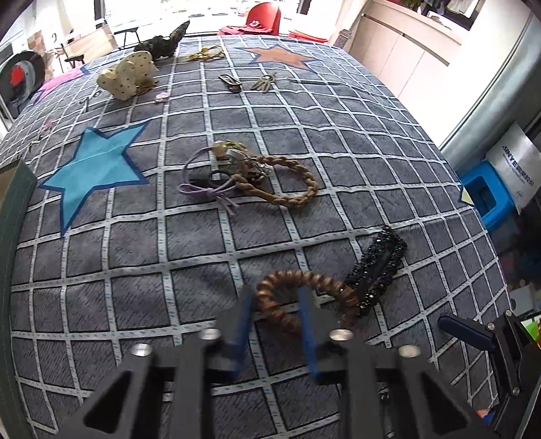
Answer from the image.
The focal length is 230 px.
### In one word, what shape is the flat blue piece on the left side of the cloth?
Star

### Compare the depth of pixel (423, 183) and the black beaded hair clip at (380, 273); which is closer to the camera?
black beaded hair clip at (380, 273)

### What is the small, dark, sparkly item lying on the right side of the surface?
It looks like a black hair clip covered in beads or stones.

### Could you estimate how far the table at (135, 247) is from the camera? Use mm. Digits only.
127

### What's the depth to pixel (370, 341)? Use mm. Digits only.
121

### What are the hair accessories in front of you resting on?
A dark cloth with a light grid pattern

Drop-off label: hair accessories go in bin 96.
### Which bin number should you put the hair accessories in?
The hair accessories should go in bin 96.

